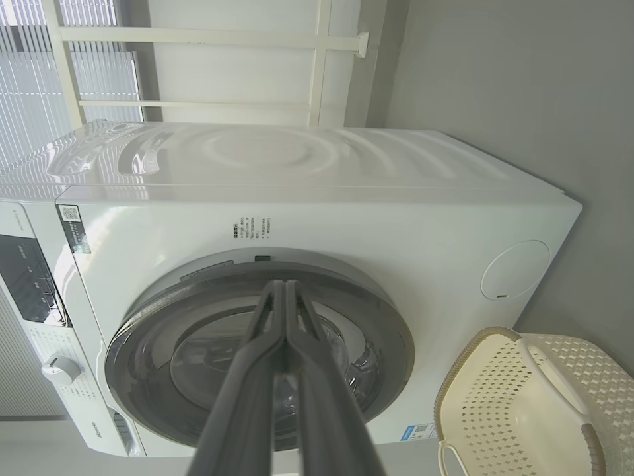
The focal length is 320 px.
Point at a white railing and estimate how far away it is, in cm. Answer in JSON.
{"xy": [316, 41], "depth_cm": 94.9}
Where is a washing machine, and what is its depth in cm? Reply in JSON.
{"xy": [142, 223], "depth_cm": 37.8}
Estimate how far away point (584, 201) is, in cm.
42.8
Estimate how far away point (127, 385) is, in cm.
46.2
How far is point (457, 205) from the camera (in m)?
0.385
